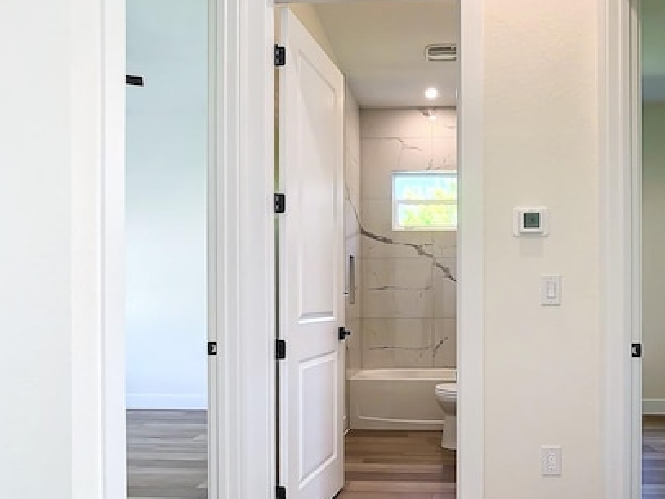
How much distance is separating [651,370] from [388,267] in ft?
8.09

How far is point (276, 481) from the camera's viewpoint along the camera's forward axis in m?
2.48

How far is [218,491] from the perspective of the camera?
91.1 inches

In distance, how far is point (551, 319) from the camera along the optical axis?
7.50 ft

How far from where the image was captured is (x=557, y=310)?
2.29m

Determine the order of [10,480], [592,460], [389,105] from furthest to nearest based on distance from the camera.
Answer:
1. [389,105]
2. [592,460]
3. [10,480]

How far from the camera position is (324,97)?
313 centimetres

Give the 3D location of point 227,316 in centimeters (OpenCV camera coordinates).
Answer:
(-39, 25, 235)

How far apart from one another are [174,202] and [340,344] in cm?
316

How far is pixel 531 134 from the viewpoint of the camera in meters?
2.33

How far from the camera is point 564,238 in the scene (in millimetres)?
2296

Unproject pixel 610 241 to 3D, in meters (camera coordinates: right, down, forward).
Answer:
(1.01, -0.03, 2.19)

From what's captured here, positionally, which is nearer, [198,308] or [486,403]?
[486,403]

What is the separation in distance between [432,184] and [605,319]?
11.7 ft

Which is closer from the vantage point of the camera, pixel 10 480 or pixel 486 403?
pixel 10 480

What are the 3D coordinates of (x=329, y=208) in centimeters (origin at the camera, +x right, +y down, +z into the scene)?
(-1, -20, 315)

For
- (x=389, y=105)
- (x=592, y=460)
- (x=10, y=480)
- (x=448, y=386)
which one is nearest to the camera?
(x=10, y=480)

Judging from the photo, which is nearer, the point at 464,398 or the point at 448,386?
the point at 464,398

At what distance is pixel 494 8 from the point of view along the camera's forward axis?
238cm

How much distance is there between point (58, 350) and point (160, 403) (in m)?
4.98

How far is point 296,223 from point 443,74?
261 cm

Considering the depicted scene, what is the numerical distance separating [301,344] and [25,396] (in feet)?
5.27

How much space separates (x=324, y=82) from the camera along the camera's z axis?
3.14 meters
